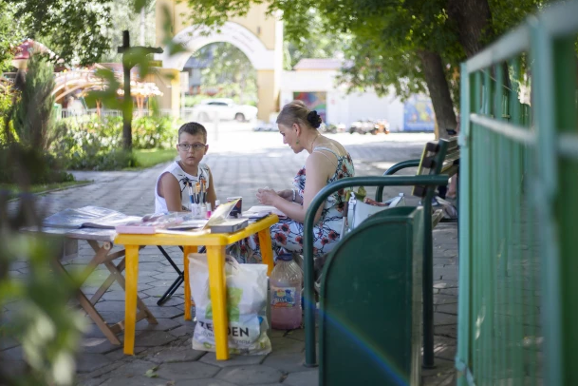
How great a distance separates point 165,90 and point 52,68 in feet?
42.9

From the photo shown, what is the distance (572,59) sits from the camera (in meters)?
1.20

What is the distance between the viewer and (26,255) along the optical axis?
98 centimetres

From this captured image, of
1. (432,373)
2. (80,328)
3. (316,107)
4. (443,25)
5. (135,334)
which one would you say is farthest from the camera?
(316,107)

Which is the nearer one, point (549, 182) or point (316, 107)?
point (549, 182)

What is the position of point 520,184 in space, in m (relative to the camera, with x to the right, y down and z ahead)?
(0.80, -0.03, 2.70)

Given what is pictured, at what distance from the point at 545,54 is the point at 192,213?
371 centimetres

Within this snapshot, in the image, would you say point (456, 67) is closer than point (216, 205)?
No

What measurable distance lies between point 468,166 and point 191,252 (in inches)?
104

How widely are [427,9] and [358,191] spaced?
25.9 feet

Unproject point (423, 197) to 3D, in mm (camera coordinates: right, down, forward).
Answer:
(643, 20, 3707)

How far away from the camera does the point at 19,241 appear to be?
1002 millimetres

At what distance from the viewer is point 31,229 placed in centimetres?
105

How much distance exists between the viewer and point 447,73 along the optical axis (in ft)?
54.8

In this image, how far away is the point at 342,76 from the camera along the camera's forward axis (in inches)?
943

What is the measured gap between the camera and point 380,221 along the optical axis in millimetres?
3257

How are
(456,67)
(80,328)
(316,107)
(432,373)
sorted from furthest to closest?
(316,107) → (456,67) → (432,373) → (80,328)

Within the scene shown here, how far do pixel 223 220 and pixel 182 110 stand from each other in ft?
126

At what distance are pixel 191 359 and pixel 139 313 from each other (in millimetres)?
741

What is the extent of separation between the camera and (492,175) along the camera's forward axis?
2388 millimetres

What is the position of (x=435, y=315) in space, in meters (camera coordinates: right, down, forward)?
(0.96, 0.80, 5.08)

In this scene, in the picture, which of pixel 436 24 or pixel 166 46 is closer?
pixel 166 46

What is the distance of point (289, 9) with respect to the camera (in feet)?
49.1
